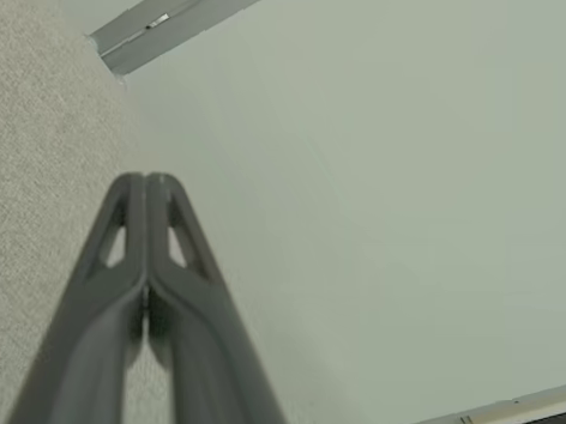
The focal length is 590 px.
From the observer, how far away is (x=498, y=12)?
76.5cm

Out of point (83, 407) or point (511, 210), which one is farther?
point (511, 210)

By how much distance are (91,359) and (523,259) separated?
104.1cm

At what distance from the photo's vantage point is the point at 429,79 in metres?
0.813

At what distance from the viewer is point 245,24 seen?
0.736 m

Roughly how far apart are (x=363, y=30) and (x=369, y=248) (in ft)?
1.205

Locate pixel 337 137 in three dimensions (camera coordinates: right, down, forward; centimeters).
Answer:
(7.3, -10.6, 85.4)

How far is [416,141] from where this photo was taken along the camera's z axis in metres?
0.872

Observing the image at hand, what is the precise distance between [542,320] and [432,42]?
57.6cm

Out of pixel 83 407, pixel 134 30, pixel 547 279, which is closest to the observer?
pixel 83 407

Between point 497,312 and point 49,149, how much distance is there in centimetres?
96.3

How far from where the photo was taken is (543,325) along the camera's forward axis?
1136 millimetres

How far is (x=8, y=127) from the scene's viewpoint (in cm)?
25.9

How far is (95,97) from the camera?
1.197 feet

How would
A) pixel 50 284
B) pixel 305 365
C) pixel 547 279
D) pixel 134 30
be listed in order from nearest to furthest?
1. pixel 50 284
2. pixel 305 365
3. pixel 134 30
4. pixel 547 279

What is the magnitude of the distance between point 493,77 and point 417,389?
65.5 cm

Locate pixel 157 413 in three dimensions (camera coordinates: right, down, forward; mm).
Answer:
(-61, 99, 289)

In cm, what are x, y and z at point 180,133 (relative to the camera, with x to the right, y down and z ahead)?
(-14.3, -11.2, 82.5)

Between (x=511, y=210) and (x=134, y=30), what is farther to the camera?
(x=511, y=210)

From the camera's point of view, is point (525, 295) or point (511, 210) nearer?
point (511, 210)

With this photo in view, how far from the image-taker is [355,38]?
30.16 inches

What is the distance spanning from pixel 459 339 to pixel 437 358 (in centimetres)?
6.1

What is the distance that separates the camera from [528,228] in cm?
99.0
